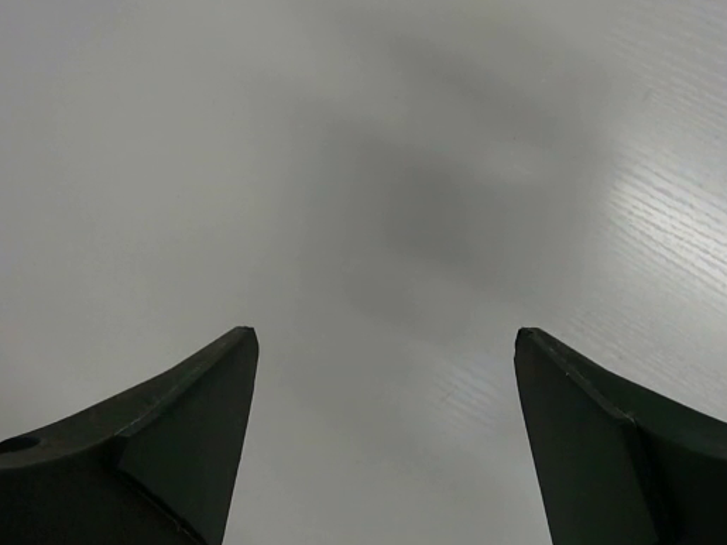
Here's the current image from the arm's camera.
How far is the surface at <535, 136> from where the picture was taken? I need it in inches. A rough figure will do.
11 in
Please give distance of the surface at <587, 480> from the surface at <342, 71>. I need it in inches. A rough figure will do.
10 in
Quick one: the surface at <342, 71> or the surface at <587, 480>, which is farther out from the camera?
the surface at <342, 71>
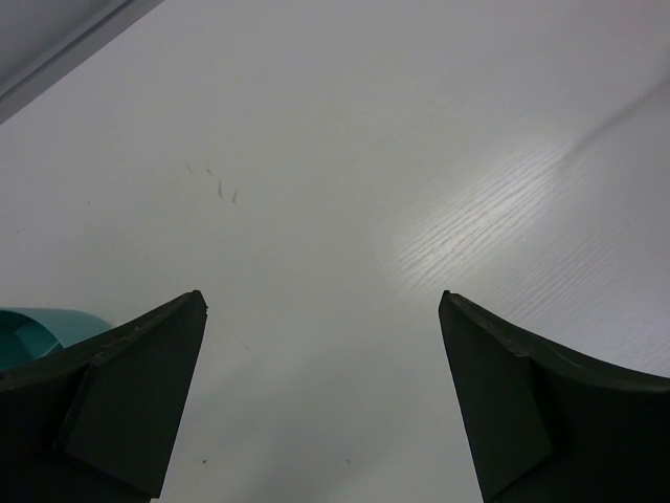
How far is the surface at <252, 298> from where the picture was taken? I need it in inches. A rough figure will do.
15 in
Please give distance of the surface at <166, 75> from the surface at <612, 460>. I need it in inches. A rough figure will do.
19 in
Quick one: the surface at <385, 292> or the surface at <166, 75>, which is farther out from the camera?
the surface at <166, 75>
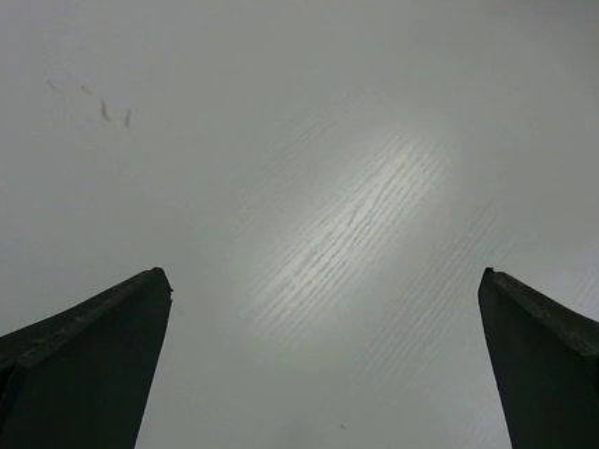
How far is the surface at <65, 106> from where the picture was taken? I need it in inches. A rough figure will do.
16 in
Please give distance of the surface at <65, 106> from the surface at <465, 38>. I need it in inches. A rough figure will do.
13 in
